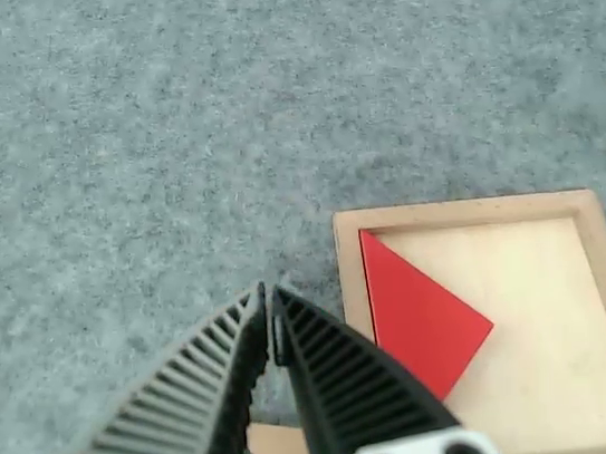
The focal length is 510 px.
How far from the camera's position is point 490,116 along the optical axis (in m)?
0.220

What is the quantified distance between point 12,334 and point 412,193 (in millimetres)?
165

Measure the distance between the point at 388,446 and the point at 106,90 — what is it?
0.203 meters

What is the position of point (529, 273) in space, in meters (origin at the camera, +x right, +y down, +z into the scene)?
(0.089, 0.018, 0.197)

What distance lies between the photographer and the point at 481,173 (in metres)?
0.213

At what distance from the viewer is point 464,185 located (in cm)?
21.2

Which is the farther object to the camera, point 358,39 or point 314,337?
point 358,39

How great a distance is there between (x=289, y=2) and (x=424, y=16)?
6.2 centimetres

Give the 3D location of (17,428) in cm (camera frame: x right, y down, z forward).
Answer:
(-10.2, 7.2, 18.2)

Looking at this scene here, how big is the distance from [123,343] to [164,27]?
0.143 metres

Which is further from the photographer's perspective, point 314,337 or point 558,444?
point 558,444

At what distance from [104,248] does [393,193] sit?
0.392ft

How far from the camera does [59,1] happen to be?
243mm

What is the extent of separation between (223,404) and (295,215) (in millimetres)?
125

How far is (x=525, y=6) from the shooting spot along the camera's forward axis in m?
0.238

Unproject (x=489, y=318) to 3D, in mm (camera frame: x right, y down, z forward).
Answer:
(71, 35, 192)

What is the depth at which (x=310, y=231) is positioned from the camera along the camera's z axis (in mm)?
208

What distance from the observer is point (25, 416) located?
7.22 inches

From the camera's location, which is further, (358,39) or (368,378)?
(358,39)

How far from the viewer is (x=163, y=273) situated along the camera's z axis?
0.201 metres

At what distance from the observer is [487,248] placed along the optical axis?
0.199 meters
